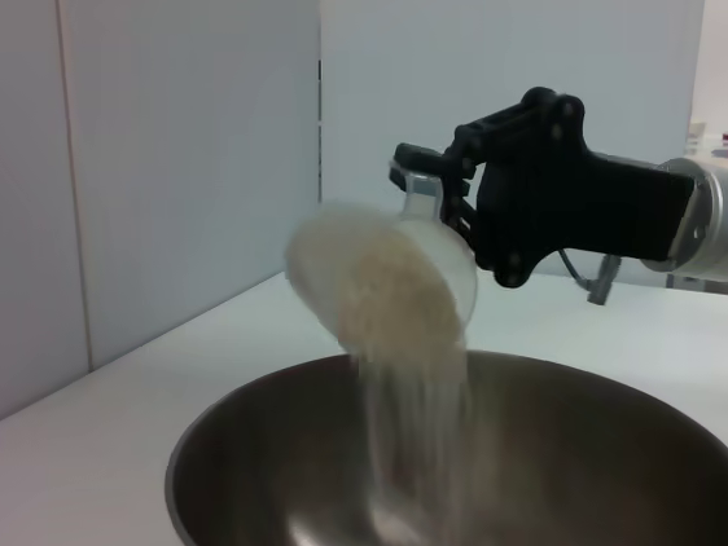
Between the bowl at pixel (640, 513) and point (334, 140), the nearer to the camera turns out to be the bowl at pixel (640, 513).
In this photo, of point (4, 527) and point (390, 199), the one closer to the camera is point (4, 527).
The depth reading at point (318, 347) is sixty-six centimetres.
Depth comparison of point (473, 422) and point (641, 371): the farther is point (641, 371).
